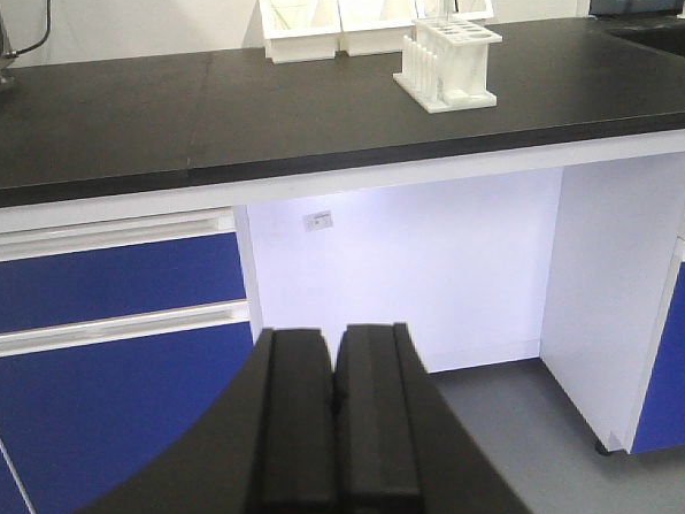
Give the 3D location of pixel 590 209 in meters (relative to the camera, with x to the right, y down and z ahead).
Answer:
(0.483, -0.093, 1.104)

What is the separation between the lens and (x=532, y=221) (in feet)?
4.073

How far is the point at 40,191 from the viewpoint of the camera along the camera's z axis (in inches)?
25.84

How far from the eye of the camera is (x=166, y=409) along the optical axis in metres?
0.854

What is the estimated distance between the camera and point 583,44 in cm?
111.2

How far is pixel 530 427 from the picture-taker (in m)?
1.265

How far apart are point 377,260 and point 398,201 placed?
14.4 cm

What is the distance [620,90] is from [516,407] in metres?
0.764

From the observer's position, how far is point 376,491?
72 mm

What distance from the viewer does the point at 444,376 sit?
1.408 m

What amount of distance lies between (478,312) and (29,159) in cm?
99.5

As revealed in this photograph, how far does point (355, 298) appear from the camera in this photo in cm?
126.9

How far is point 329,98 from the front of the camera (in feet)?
2.923

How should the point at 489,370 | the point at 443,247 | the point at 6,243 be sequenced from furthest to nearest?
1. the point at 489,370
2. the point at 443,247
3. the point at 6,243

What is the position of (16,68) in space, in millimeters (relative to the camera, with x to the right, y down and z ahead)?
(-739, -427, 1237)

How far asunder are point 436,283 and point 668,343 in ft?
1.534

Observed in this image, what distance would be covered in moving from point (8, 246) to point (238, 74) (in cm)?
54.8

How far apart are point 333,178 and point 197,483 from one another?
2.129 ft

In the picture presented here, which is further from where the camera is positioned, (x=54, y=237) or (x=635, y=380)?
(x=635, y=380)

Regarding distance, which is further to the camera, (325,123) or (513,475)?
(513,475)

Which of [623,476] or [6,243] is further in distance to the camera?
[623,476]

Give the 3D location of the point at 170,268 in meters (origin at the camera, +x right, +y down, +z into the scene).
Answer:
(-0.230, 0.015, 0.747)

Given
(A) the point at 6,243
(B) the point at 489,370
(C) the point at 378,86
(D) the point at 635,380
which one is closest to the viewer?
(A) the point at 6,243
